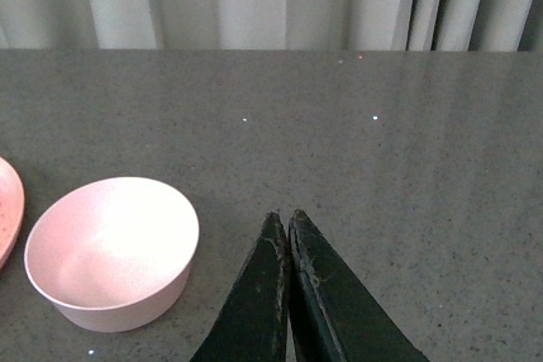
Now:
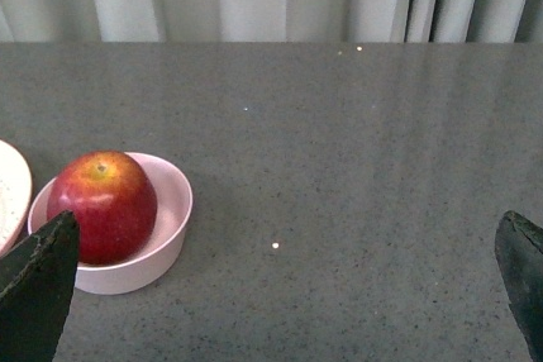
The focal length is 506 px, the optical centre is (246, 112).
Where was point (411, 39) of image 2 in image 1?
[413, 48]
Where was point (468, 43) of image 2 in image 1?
[471, 52]
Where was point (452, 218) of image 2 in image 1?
[456, 236]
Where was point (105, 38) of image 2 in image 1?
[102, 45]
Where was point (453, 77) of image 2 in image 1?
[456, 87]
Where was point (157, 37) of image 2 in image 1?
[155, 44]
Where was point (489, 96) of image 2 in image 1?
[492, 107]
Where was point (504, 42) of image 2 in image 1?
[507, 51]
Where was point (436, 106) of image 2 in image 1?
[438, 118]
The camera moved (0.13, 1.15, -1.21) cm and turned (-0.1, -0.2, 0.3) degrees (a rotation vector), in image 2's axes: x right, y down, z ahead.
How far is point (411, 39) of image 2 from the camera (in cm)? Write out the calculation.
Match in image 1: (413, 48)
Lens distortion: small
Without the rotation = (413, 48) rotated by (0.1, 0.2, -0.3) degrees = (415, 46)
Shift in y = 46 - 39 = 7 px, too small to triangulate
Depth ~ 71.2 cm
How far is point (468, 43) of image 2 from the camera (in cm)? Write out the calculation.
Match in image 1: (471, 52)
Lens distortion: small
Without the rotation = (471, 52) rotated by (0.1, 0.2, -0.3) degrees = (473, 50)
Shift in y = 50 - 43 = 7 px, too small to triangulate
Depth ~ 73.2 cm
